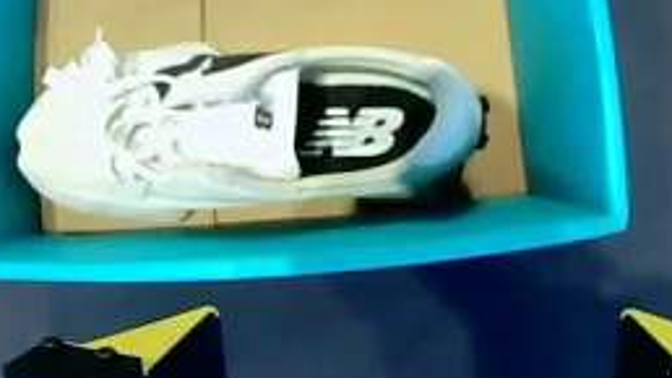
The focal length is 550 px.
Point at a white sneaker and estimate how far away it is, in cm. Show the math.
Pixel: (168, 131)
Endpoints: (246, 204), (251, 56)
Size in pixels = sqrt((251 - 246)**2 + (204 - 56)**2) = 148 px
Actual size ~ 7.3 cm
Distance from the camera = focal length * actual size / size in pixels = 550 * 7.3 / 148 = 27.1 cm
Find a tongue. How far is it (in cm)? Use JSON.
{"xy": [248, 131], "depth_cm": 25.1}
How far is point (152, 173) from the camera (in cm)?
25.7
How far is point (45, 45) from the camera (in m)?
0.340
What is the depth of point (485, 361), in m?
0.355
